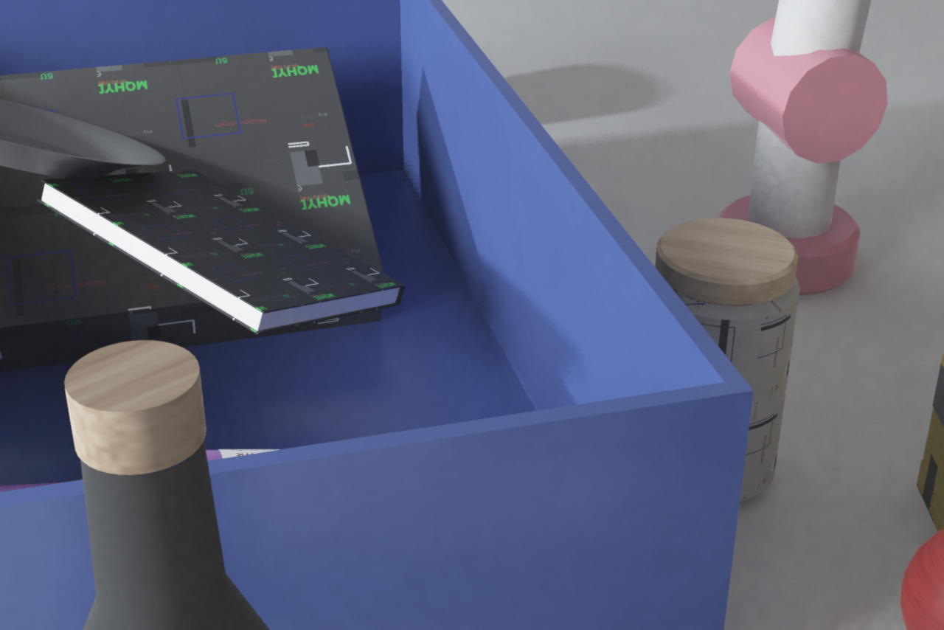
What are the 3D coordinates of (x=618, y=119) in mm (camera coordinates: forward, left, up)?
(1229, -126, 168)

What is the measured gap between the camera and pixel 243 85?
96.6cm

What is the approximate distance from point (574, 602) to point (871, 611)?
7.46 inches

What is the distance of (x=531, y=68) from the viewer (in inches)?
52.52

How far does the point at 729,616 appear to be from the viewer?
0.69 metres

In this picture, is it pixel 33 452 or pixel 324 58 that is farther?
pixel 324 58

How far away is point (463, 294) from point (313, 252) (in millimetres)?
157

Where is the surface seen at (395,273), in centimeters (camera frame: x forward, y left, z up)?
(98.5, 5.3, 2.9)

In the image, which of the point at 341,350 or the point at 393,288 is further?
the point at 341,350

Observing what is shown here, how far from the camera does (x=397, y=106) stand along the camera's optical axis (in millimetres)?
1103

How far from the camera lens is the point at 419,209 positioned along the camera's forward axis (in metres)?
1.07

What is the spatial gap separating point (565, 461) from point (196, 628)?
22.9 centimetres

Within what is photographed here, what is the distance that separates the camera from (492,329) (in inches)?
36.17

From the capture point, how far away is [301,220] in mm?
908

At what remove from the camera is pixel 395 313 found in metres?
0.94

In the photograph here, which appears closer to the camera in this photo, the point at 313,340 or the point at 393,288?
the point at 393,288

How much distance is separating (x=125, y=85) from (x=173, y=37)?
9.2 cm
